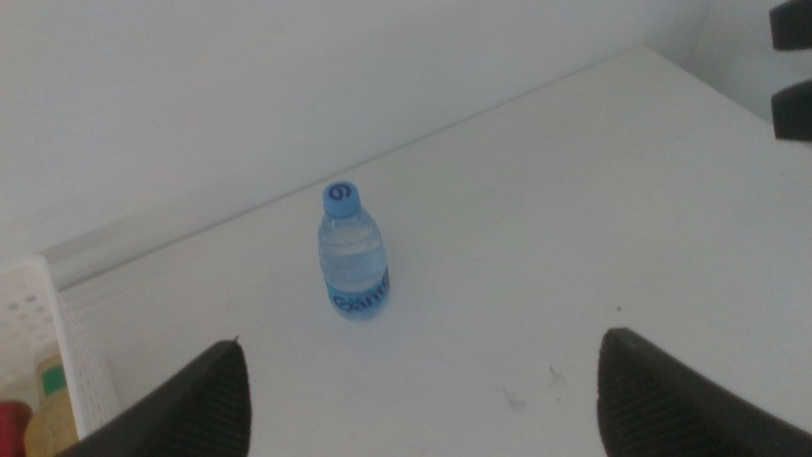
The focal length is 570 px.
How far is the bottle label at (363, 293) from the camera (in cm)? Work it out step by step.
True span ≈ 5.8 cm
Opposite edges: (333, 301), (388, 287)
Apparent span = sqrt((388 - 333)^2 + (301 - 287)^2) = 57 px
Depth = focal length * true span / apparent span = 570 * 5.8 / 57 = 58.0 cm
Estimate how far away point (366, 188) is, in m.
0.730
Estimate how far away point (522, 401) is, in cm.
53.5
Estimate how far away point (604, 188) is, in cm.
69.7
